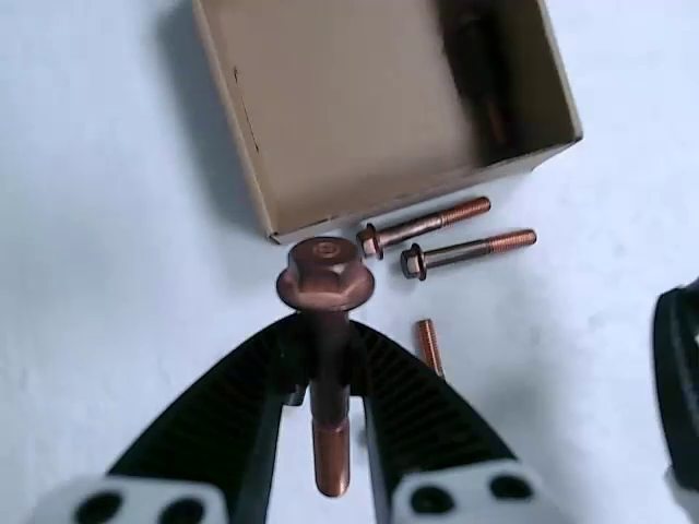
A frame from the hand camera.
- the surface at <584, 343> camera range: 0.266 m
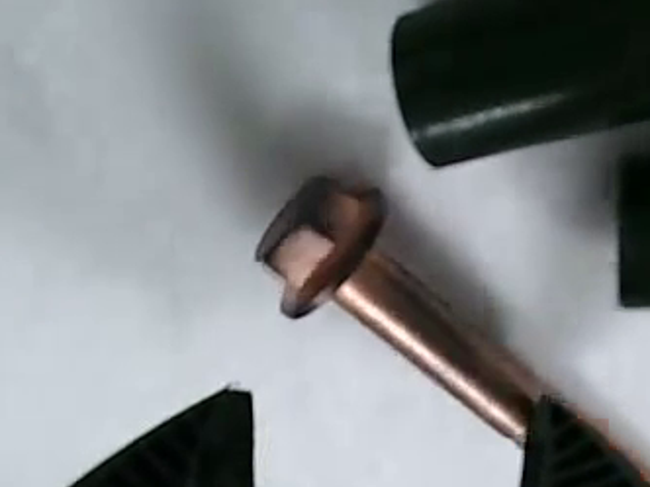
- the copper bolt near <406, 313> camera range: 0.108 m
